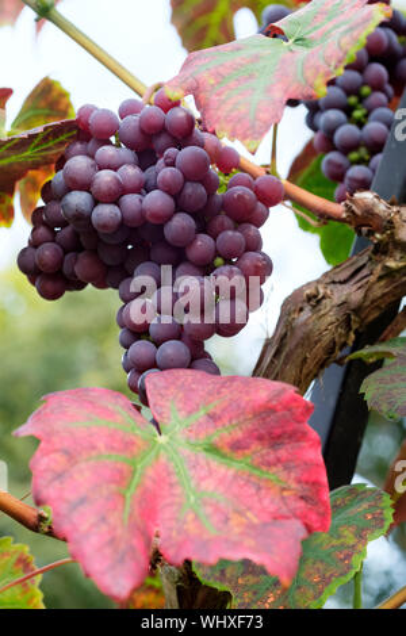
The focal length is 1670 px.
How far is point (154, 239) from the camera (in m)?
0.766
